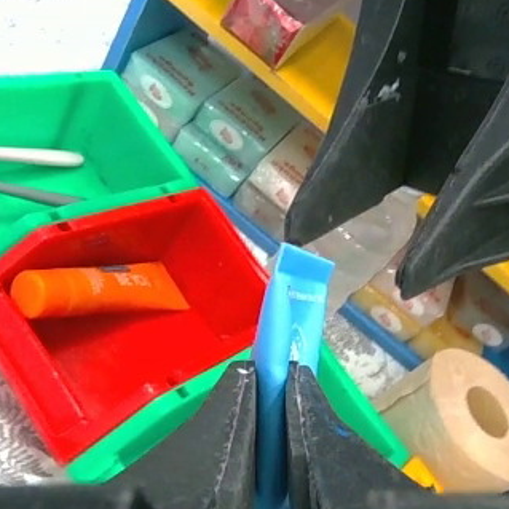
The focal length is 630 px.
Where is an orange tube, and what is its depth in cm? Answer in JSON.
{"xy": [43, 294], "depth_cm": 35.7}
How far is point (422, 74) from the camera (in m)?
0.241
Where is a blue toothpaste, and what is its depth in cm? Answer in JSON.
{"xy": [292, 318], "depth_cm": 14.0}
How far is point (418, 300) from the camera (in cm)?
56.5
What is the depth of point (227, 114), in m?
0.551
